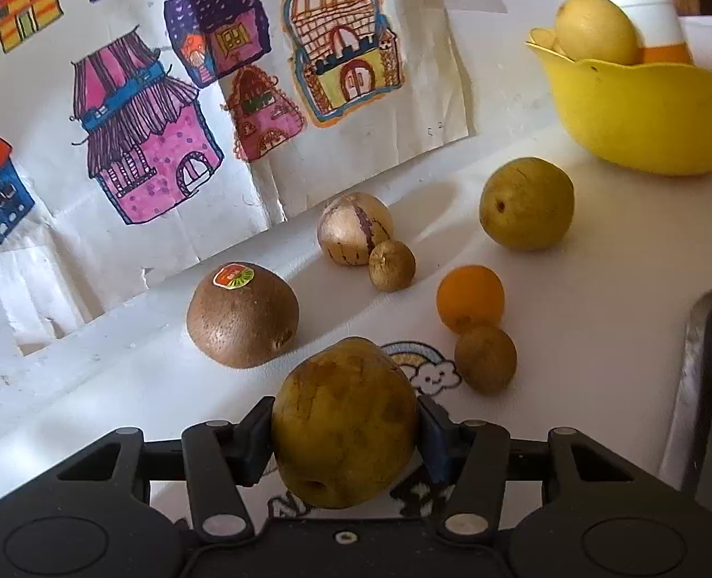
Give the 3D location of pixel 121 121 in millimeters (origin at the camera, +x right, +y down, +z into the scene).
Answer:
(-132, -97, 194)

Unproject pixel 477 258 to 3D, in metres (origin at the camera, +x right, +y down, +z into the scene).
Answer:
(0.071, -0.018, 0.237)

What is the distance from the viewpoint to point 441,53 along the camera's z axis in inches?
10.85

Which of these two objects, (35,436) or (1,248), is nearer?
(1,248)

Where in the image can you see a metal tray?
(701, 368)

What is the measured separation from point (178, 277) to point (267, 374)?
0.323ft

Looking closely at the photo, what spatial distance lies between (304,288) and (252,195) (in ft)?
0.218

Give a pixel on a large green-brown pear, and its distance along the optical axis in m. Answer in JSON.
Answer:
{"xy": [345, 418], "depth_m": 0.107}

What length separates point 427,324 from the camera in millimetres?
208

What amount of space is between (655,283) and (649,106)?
0.120 m

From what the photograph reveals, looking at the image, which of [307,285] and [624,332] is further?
[307,285]

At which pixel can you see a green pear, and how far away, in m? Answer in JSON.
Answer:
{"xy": [527, 203], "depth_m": 0.198}

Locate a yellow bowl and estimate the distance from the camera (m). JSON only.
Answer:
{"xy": [646, 109], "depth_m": 0.200}

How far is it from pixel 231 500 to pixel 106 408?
0.210 metres

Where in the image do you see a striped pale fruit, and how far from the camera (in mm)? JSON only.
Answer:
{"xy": [356, 227], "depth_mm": 242}

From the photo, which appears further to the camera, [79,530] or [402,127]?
[402,127]

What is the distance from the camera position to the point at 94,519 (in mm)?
48

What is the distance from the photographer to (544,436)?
142 millimetres

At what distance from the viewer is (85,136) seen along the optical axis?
18.6cm

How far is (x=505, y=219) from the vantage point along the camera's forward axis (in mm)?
205

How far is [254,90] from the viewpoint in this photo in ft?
0.733

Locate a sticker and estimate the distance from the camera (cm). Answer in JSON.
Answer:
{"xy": [233, 276], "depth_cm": 20.1}

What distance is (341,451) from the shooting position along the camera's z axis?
0.343 feet
